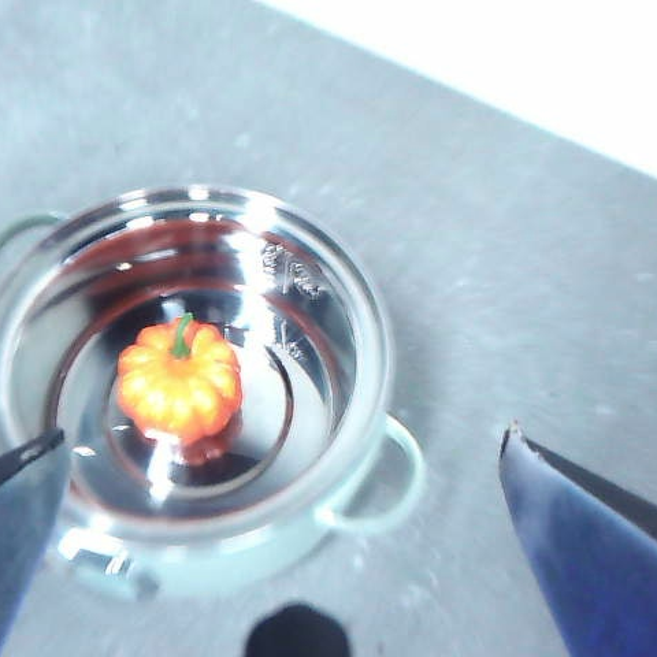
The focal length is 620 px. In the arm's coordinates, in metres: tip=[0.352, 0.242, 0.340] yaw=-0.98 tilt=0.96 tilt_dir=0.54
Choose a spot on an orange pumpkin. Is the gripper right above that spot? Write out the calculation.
Orange pumpkin: pixel (179, 379)
Going straight down, the gripper lands at: (243, 639)
Offset right in the image ≈ -0.048 m
Offset up in the image ≈ 0.125 m
Image right, in the arm's axes = (cos(yaw), sin(yaw)) = (cos(-0.98), sin(-0.98)) = (0.557, -0.830)
Image up, in the arm's axes = (-sin(yaw), cos(yaw)) = (0.830, 0.557)
Move = offset right × image right + offset up × image up = -0.048 × (0.557, -0.830) + 0.125 × (0.830, 0.557) = (0.077, 0.109) m
Goal = tip + move = (0.352, 0.242) + (0.077, 0.109) = (0.429, 0.351) m
Length of the move = √(0.077² + 0.109²) = 0.133 m
Lined up (within 0.02 m)? 0.133 ≥ 0.02, so no
